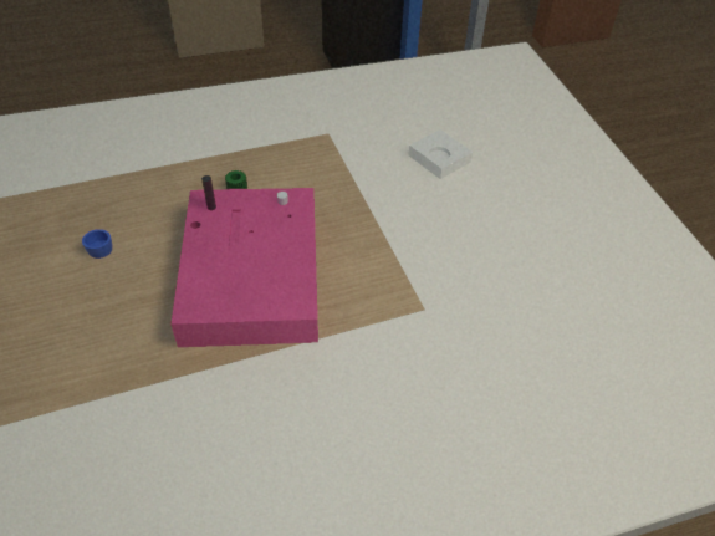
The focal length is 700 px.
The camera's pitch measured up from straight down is 43°.
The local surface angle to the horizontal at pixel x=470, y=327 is 0°.
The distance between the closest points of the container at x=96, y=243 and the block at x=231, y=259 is 9.5 cm.
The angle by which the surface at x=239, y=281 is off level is 0°.
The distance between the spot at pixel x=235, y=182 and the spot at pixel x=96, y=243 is 19.5 cm.
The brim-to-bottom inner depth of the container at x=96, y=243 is 1.5 cm.
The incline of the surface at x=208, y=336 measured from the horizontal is 90°.
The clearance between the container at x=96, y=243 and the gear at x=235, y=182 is 16.9 cm.
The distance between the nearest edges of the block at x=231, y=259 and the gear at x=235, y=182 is 3.9 cm.
